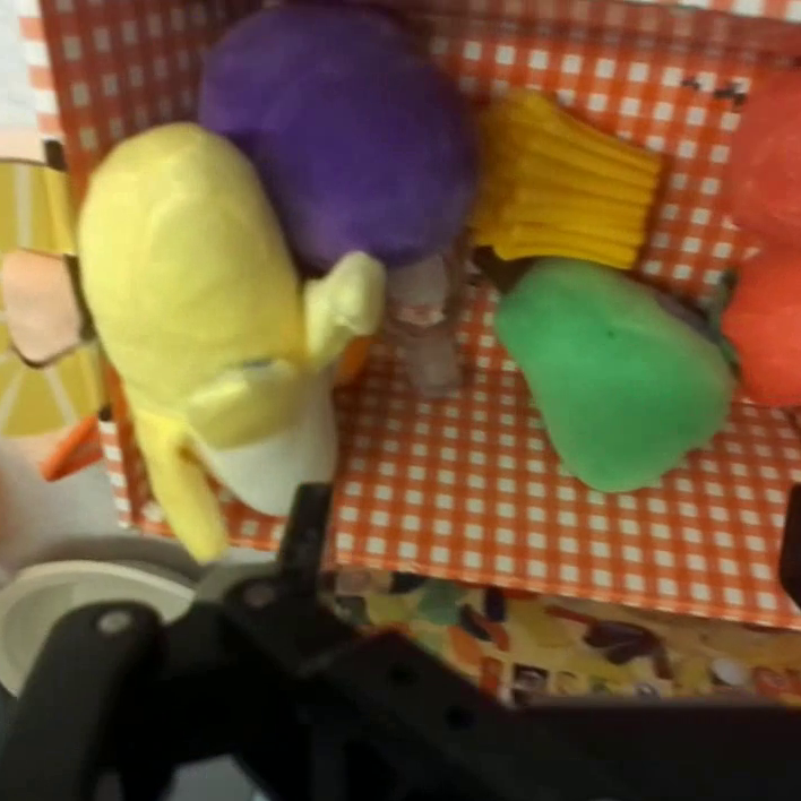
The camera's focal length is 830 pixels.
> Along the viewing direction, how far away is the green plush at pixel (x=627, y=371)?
10.3 inches
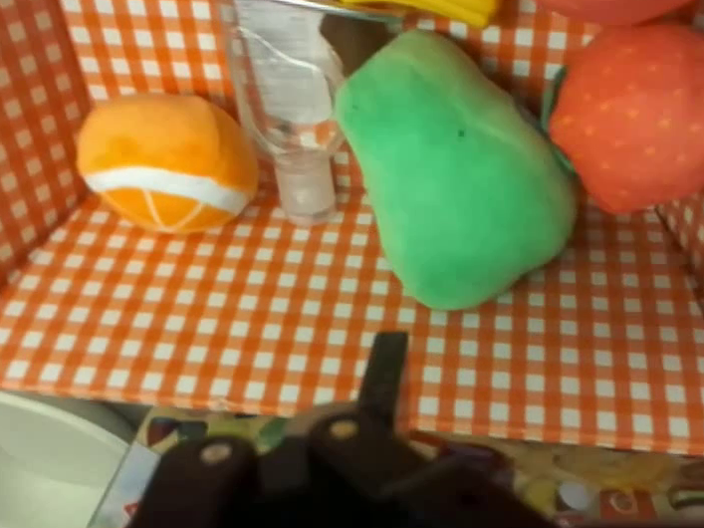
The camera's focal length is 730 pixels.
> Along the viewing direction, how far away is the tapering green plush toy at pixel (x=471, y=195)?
8.1 inches
